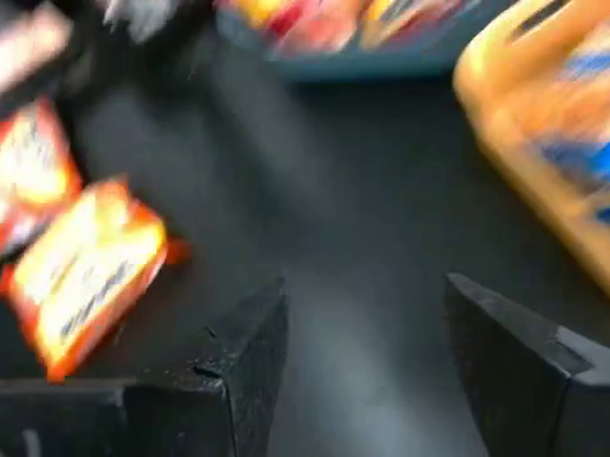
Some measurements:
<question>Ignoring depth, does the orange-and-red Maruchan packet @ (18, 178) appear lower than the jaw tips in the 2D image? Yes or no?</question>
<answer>No.</answer>
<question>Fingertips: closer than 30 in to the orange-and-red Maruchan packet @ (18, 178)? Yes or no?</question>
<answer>yes</answer>
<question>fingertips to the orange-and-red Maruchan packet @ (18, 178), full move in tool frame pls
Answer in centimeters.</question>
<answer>Move the gripper 30.4 cm to the left, 3.7 cm down and 27.2 cm forward.</answer>
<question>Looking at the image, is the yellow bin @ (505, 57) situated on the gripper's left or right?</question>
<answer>Hmm, right.</answer>
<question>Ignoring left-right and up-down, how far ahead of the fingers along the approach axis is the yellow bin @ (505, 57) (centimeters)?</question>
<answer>Still 18.7 cm.</answer>
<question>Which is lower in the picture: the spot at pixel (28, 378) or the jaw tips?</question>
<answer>In the picture, the spot at pixel (28, 378) appears lower than the jaw tips.</answer>
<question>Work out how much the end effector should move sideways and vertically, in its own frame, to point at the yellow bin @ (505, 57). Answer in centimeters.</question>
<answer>To line the gripper up with the yellow bin @ (505, 57) in its own frame, it should move 9.6 cm to the right and 6.3 cm up.</answer>
